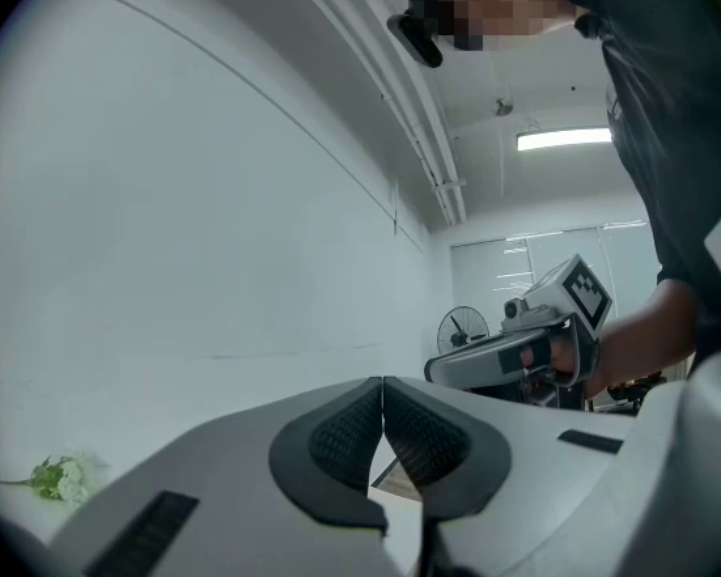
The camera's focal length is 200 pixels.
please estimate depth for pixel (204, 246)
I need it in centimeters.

51.5cm

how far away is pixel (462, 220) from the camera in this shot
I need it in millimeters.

2393mm

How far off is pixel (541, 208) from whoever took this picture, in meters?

1.917m

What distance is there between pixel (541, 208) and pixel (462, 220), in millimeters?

1146mm

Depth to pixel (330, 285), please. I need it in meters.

0.962m

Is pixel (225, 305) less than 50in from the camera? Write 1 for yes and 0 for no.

1

